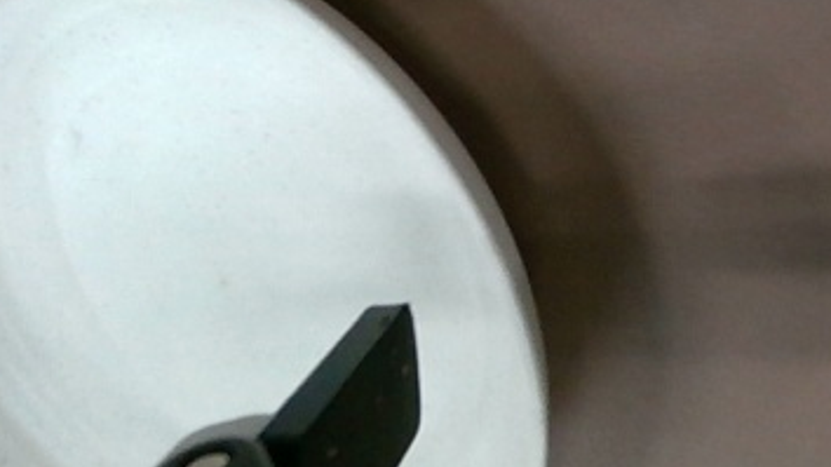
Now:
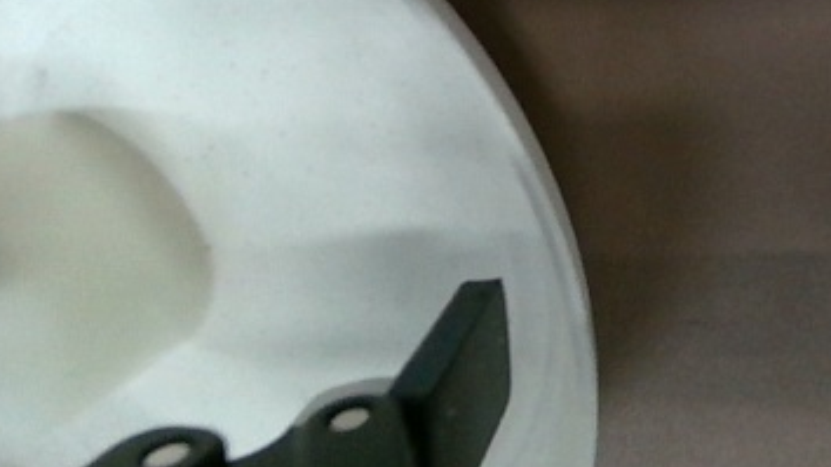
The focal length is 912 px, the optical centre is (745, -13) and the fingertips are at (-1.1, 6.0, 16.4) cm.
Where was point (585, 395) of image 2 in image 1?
[539, 403]
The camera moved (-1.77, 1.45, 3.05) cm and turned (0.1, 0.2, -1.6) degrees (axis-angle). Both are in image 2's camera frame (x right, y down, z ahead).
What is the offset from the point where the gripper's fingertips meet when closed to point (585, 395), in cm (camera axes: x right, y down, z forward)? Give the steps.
In image 1: (539, 403)
Lens distortion: small
Without the rotation = (539, 403) rotated by (-0.1, -0.2, 1.6) degrees = (524, 399)
Shift in x = 524 - 585 = -61 px
Pixels from centre = 524 - 745 = -221 px
Depth = (focal length * move right - pixels from centre * move ahead) / shift = (912 * (-1.77) - (-221) * 3.05) / (-61) = (-1614.24 - (-674.05)) / (-61) = -940.19 / (-61) = 15.4 cm
Right of the camera = (x - centre x) * depth / focal length = (585 - 745) * 15.4 / 912 = -2.7 cm
Down from the camera = (y - centre y) * depth / focal length = (395 - (-13)) * 15.4 / 912 = 6.9 cm
Offset = (right, down, depth) - fingertips = (-2.7, 6.9, 15.4) - (-1.1, 6.0, 16.4) = (-1.6, 0.9, -1.0) cm
If I closed now, would that point be between the fingertips? yes
